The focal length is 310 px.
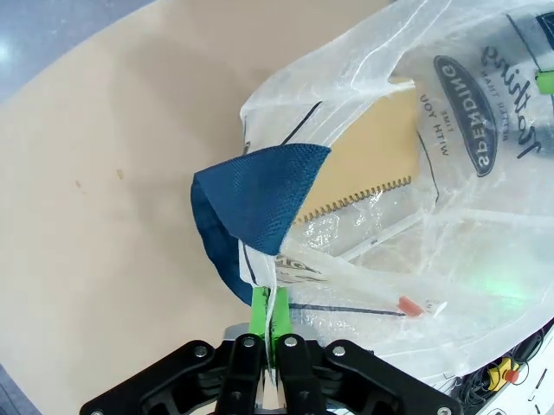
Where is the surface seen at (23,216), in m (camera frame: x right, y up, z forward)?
(-0.329, -0.006, 0.313)

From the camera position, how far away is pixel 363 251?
1.253 ft

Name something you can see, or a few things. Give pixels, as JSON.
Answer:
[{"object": "navy strap", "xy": [260, 195]}, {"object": "flat brown packet", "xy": [369, 159]}]

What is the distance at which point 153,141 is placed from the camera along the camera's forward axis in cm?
34.3

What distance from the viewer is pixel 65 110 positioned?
1.034 ft

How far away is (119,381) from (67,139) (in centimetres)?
33.2

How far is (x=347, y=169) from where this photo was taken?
36.7 cm

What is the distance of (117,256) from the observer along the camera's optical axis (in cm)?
34.5

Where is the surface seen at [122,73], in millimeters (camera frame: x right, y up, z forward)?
(-189, 170, 327)

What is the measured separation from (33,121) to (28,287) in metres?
0.221

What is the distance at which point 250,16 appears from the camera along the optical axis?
351 millimetres

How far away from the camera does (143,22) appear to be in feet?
1.065

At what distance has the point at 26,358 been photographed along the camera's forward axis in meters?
0.322

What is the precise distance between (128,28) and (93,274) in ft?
1.041

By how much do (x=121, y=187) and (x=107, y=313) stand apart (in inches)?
6.42
